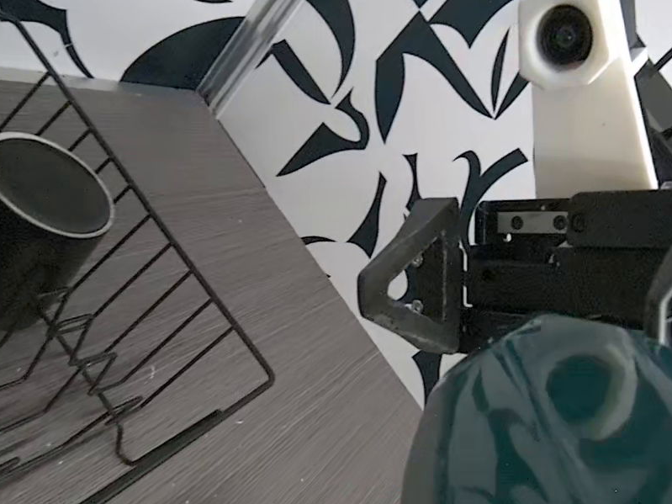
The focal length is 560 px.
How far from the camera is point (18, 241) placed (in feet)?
1.192

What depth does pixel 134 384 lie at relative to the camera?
19.50 inches

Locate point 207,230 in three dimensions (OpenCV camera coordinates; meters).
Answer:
(-0.149, -0.020, 0.703)

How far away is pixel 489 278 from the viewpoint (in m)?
0.253

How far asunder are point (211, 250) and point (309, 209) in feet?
0.804

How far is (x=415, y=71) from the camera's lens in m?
0.805

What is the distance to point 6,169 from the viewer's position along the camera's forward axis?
377 millimetres

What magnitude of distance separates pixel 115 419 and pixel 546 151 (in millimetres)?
374

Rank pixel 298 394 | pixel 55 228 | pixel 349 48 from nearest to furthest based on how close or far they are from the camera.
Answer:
pixel 55 228, pixel 298 394, pixel 349 48

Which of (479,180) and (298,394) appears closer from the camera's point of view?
(298,394)

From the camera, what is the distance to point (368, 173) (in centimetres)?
85.1

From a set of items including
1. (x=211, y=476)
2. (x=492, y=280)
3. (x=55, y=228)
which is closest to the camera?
(x=492, y=280)

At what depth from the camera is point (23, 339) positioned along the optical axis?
0.452 metres

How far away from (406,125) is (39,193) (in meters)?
0.540

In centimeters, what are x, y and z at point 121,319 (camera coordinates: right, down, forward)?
(-19.1, 6.0, 53.2)

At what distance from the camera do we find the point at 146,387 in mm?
502

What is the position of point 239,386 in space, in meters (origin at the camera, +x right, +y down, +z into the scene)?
(-0.096, 0.131, 0.578)

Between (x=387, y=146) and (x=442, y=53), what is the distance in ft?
0.453

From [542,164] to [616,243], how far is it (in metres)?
0.046

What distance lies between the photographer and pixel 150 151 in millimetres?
724

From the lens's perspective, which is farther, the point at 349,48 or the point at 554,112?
the point at 349,48

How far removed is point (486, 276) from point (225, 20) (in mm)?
708

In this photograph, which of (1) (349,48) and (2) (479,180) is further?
(1) (349,48)
